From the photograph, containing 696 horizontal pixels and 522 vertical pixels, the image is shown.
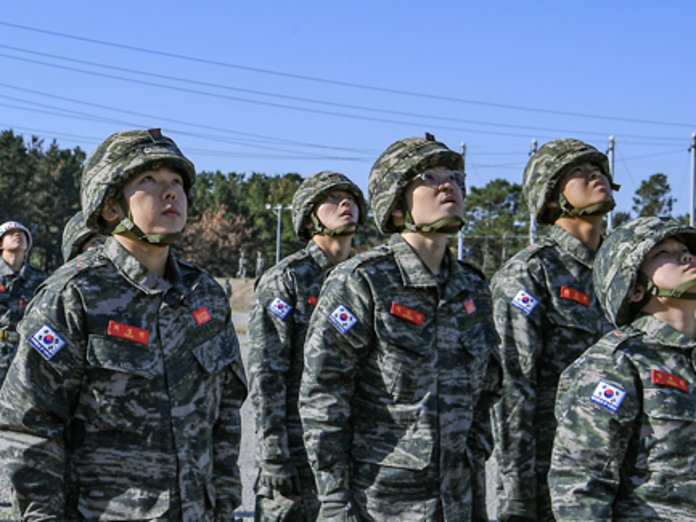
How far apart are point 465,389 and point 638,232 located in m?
1.12

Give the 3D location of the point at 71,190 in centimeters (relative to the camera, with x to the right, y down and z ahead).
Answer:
(-1363, -350, 5533)

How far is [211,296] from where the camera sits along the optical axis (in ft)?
15.2

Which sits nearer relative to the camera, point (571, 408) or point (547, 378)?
point (571, 408)

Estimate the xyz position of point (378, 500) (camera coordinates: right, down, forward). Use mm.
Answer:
(124, 1033, 5029)

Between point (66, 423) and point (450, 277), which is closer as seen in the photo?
point (66, 423)

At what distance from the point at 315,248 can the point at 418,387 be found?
260 centimetres

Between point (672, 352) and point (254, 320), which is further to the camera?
point (254, 320)

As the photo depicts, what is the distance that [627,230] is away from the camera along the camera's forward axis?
187 inches

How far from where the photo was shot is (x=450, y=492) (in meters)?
5.07

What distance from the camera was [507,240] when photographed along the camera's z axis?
64.9 m

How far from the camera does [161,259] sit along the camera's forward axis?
4.56 metres

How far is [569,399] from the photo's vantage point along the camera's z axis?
4.49 metres

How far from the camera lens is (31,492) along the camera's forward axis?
4125 mm

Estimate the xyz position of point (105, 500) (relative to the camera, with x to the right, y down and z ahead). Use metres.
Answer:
(-0.91, 0.90, 4.23)

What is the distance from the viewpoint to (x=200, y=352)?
4.50m

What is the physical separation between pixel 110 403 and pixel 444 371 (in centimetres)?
165

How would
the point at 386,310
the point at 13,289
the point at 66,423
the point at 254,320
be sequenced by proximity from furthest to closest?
the point at 13,289
the point at 254,320
the point at 386,310
the point at 66,423

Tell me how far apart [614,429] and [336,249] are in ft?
12.0

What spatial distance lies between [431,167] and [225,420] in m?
1.64

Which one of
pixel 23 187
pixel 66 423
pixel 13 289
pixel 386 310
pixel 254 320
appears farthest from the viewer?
pixel 23 187

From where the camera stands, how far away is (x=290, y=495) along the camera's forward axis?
19.8 feet

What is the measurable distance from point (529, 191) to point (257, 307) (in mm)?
1788
